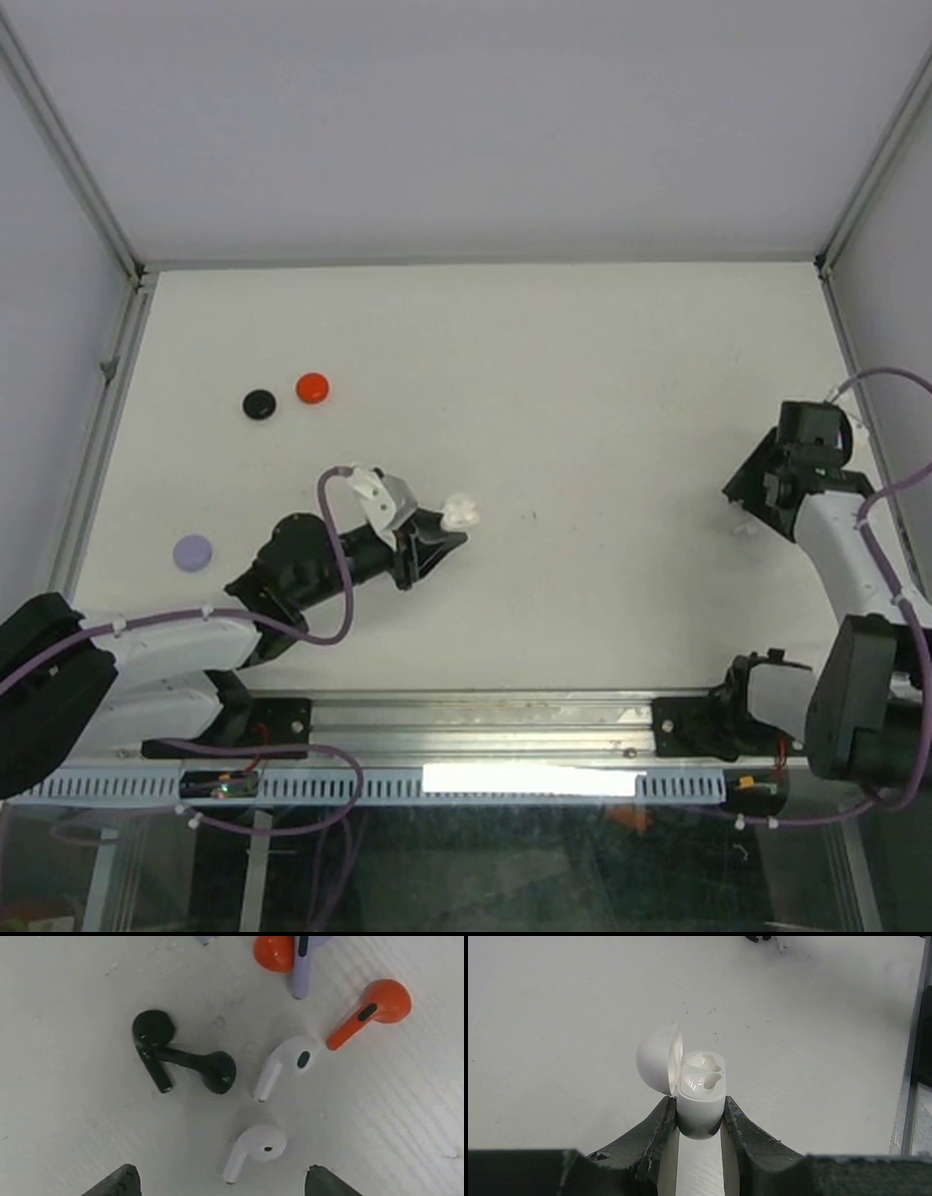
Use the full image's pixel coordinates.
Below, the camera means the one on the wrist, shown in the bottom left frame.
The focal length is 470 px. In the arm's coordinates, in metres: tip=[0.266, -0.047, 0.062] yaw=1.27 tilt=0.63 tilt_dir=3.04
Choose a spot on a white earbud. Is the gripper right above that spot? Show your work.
White earbud: pixel (257, 1149)
Spot straight below the gripper: (241, 1134)
Gap right in the image ≈ 0.007 m
Gap up in the image ≈ -0.006 m
Image right, in the arm's axes = (cos(yaw), sin(yaw)) = (cos(1.27), sin(1.27)) = (0.296, 0.955)
Image up, in the arm's axes = (-sin(yaw), cos(yaw)) = (-0.955, 0.296)
Move = gap right * image right + gap up * image up = 0.007 * (0.296, 0.955) + (-0.006) * (-0.955, 0.296) = (0.008, 0.005) m
Target = tip + move = (0.266, -0.047) + (0.008, 0.005) = (0.274, -0.042) m
Length of the move = sqrt(0.008^2 + 0.005^2) = 0.009 m
Lined up (within 0.02 m)? 0.009 < 0.02, so yes
